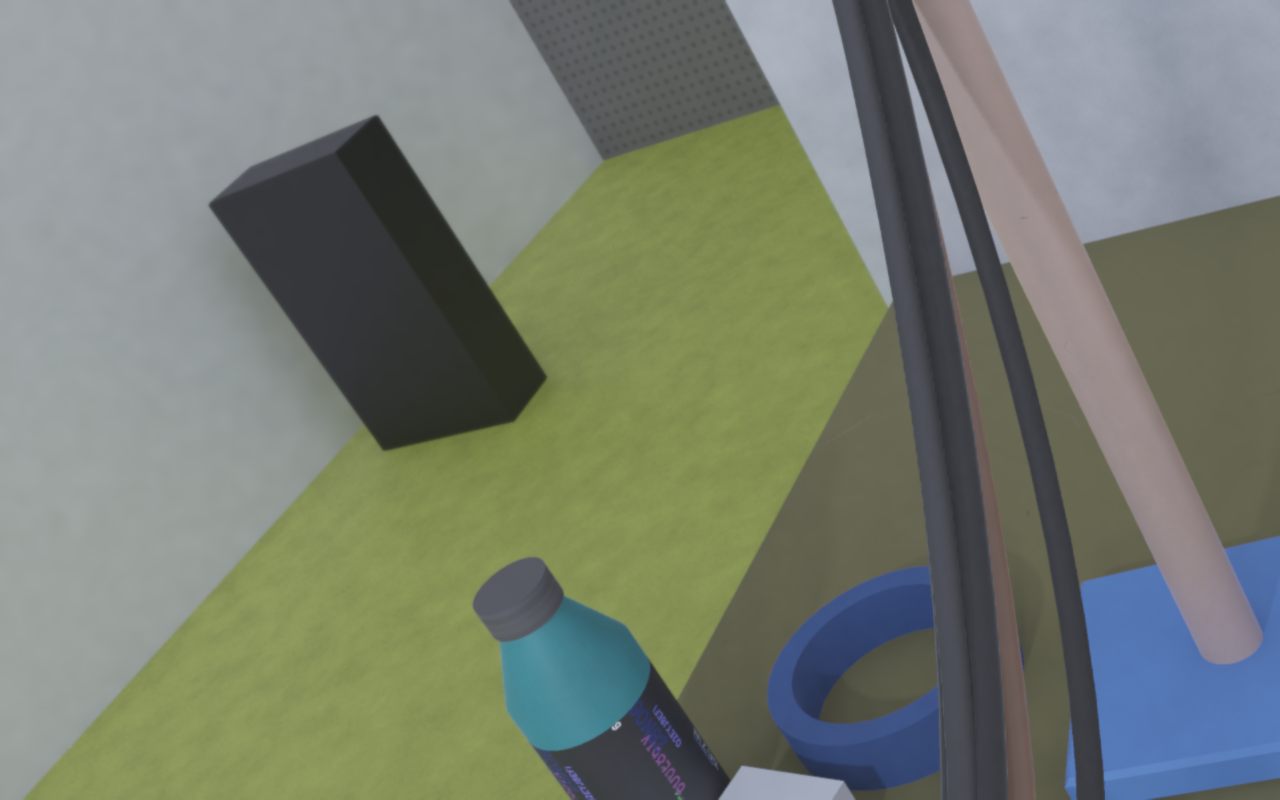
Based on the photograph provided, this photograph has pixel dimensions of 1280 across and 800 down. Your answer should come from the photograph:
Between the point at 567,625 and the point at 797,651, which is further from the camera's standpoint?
the point at 797,651

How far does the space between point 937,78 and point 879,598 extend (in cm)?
28.7

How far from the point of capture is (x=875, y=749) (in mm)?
591

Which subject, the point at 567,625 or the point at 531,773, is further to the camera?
the point at 531,773

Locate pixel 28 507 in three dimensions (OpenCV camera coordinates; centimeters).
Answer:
(-107.6, 18.9, 286.9)

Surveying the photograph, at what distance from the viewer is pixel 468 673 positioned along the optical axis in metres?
2.361

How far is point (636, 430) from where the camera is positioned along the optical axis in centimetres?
274.5

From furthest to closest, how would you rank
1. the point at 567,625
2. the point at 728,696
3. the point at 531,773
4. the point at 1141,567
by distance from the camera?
the point at 531,773, the point at 728,696, the point at 1141,567, the point at 567,625

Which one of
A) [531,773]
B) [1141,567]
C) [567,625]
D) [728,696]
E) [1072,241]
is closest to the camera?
[1072,241]

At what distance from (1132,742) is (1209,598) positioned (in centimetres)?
5.4

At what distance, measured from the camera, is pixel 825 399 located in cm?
249.2

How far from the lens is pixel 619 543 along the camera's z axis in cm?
245.1

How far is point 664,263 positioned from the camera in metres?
3.330

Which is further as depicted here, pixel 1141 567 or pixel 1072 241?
pixel 1141 567

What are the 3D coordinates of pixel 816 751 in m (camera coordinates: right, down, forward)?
(0.066, 0.131, 0.607)

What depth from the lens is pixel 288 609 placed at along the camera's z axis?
287.2cm

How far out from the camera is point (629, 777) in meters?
0.582

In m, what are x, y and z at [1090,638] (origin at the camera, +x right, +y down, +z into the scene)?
(0.163, 0.086, 0.588)

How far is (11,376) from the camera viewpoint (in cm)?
287.9

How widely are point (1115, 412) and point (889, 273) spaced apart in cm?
16.1

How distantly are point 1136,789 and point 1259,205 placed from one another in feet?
1.268

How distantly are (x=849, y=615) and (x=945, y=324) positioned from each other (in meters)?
0.315

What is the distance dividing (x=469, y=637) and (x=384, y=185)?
878 millimetres
